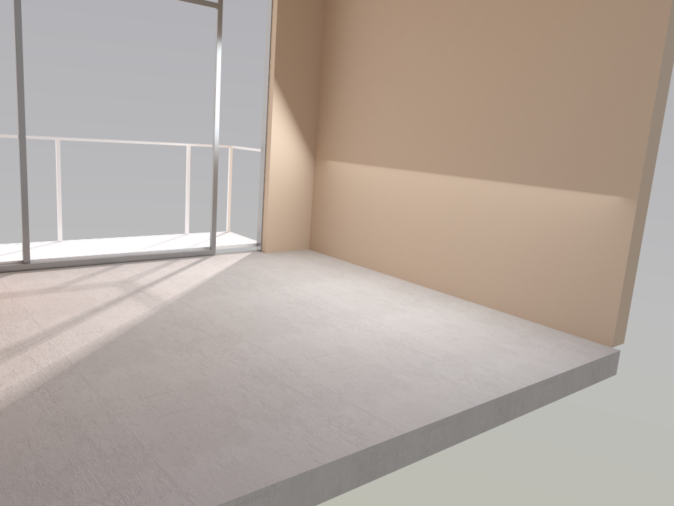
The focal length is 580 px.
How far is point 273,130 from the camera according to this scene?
6019mm

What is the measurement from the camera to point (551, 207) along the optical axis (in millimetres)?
4277

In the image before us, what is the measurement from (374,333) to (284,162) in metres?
2.81

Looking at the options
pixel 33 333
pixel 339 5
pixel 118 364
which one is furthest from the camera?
pixel 339 5

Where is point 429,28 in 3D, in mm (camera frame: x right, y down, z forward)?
(799, -1941, 5041)

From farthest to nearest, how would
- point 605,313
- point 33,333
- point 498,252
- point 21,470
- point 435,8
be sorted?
point 435,8, point 498,252, point 605,313, point 33,333, point 21,470

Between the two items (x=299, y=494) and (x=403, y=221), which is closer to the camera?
(x=299, y=494)

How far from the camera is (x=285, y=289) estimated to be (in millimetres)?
4886

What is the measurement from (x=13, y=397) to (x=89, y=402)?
35cm

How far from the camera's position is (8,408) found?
2.61 metres

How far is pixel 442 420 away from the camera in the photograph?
9.21 feet

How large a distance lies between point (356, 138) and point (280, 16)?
142 cm

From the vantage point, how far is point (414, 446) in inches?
107

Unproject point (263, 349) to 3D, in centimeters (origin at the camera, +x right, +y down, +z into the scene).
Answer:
(-44, 58, 352)

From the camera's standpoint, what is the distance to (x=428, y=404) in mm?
2950

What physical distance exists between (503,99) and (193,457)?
3510mm

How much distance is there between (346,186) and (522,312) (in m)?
2.32

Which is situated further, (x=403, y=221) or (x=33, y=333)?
(x=403, y=221)

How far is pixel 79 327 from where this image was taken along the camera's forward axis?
12.0 feet

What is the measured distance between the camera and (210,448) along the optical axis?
2405 millimetres

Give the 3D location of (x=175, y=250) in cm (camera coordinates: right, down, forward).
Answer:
(-160, -2, 579)

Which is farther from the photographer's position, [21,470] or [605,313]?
[605,313]

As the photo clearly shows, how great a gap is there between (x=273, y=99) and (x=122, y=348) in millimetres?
3371
